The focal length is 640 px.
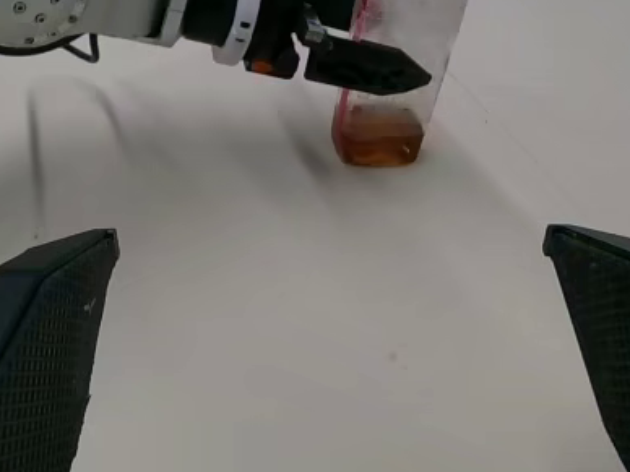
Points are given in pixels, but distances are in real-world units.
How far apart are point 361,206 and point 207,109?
0.454ft

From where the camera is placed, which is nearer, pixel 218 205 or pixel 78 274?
pixel 78 274

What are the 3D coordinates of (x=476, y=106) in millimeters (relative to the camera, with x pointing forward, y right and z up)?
(502, 126, 102)

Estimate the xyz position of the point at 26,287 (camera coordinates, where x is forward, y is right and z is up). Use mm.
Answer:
(72, -33, -6)

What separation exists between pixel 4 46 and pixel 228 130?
6.33 inches

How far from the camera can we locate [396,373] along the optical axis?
303 millimetres

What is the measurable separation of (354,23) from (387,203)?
0.110 meters

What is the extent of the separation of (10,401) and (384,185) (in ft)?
1.169

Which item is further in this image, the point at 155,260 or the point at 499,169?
the point at 499,169

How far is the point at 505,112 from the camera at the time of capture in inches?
19.74

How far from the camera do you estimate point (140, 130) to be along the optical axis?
1.365 ft

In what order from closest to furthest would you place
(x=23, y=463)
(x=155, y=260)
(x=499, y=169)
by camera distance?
(x=23, y=463) → (x=155, y=260) → (x=499, y=169)

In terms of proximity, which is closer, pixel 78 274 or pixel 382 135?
pixel 78 274

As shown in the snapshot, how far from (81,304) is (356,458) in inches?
8.14

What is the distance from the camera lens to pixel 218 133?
427 millimetres

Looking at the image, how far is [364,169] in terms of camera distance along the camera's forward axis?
0.420 m

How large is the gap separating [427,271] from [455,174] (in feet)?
0.326

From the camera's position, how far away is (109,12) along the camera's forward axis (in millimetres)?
321

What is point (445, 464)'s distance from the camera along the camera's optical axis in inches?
10.79

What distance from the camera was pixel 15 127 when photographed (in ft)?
1.319

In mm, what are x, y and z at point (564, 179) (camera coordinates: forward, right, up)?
(443, 168, 39)

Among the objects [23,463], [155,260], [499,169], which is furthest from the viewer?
[499,169]

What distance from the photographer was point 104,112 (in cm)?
42.8
